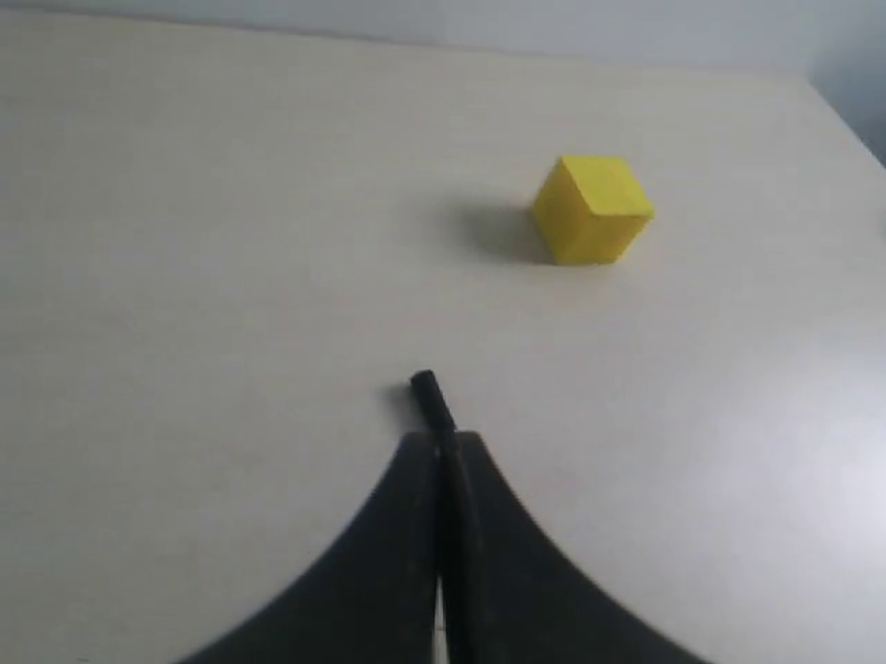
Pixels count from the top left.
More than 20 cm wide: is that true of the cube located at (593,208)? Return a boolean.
False
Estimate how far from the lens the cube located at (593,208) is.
49.8 cm.
